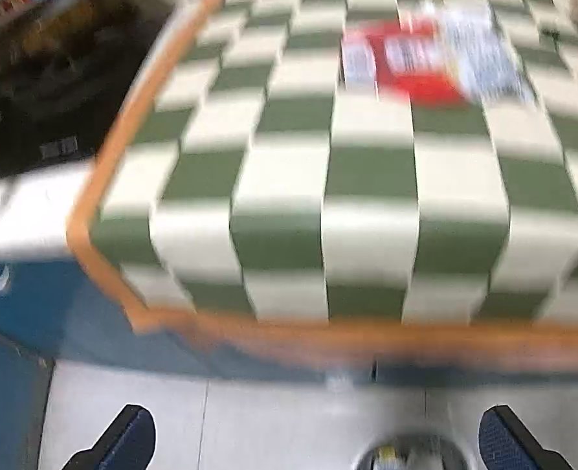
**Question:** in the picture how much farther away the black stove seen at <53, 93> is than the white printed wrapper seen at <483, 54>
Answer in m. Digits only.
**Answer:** 0.080

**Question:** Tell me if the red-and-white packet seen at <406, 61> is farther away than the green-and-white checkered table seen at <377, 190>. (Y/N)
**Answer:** Y

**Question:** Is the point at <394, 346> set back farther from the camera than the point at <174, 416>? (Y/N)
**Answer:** N

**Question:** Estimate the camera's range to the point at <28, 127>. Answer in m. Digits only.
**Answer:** 0.534

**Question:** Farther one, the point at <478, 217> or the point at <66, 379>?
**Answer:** point at <66, 379>

